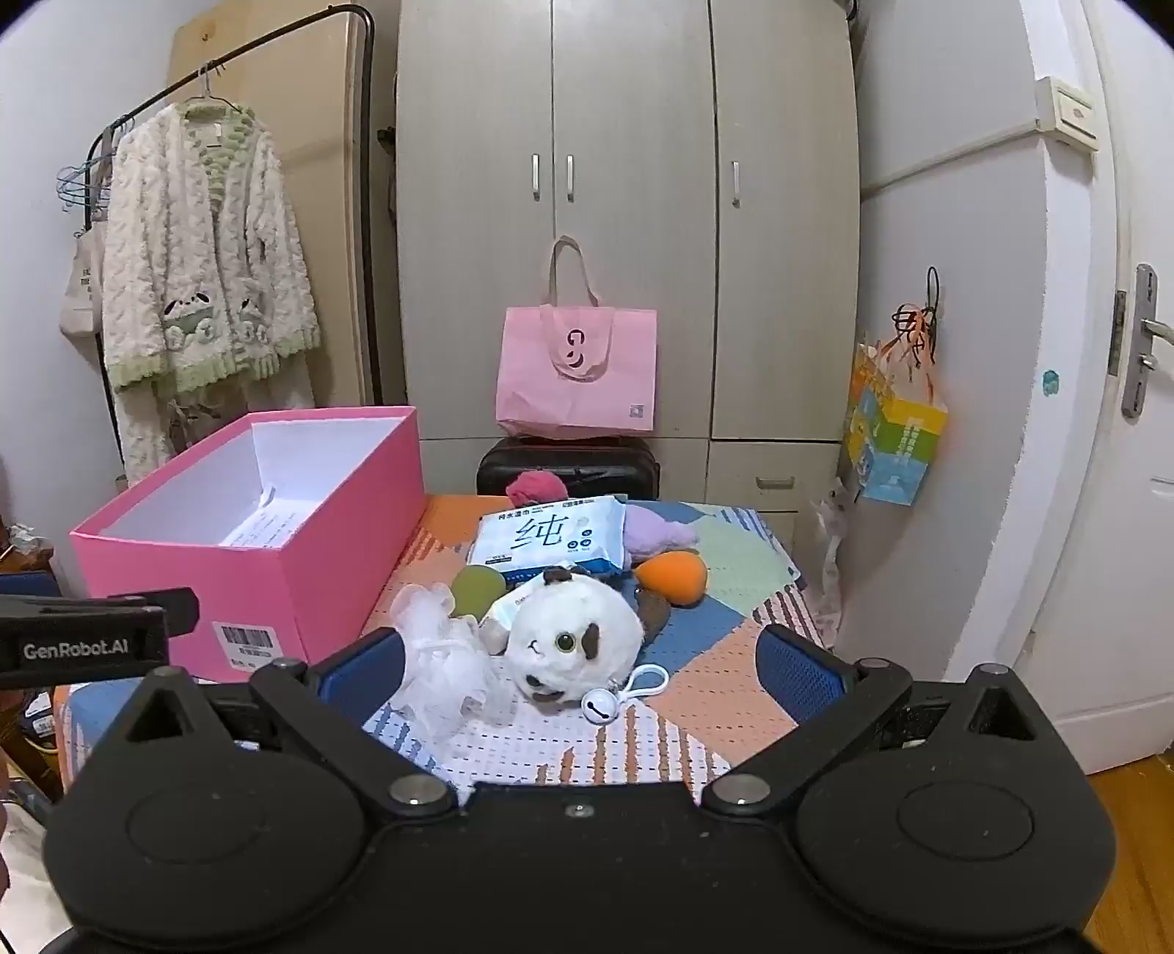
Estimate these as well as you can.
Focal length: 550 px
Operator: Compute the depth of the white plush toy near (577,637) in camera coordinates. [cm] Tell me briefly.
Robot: About 28.9 cm from the camera.
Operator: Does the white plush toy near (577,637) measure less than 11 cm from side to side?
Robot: yes
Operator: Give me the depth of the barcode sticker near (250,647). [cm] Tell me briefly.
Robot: It's 28.7 cm away.
